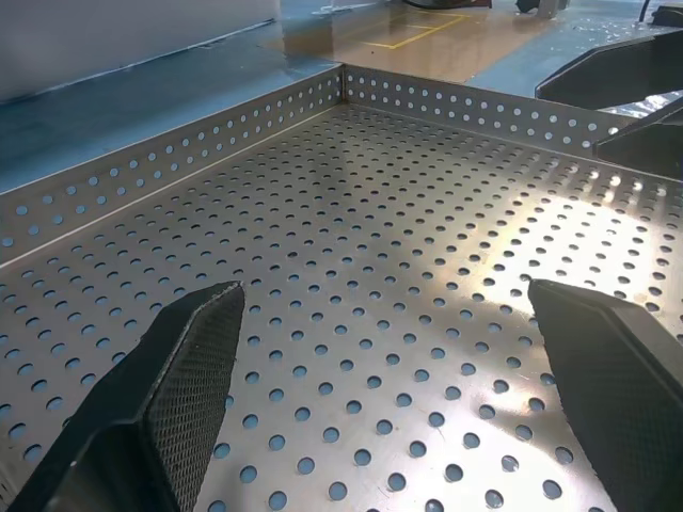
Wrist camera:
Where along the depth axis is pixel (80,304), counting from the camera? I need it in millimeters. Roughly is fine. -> 239
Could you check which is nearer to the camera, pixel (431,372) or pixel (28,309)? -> pixel (431,372)
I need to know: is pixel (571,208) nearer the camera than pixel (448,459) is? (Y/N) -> N.
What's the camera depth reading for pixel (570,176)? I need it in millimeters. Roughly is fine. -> 321
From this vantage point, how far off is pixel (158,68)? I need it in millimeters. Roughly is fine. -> 615
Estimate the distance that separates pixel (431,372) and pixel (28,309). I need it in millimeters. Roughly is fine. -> 227
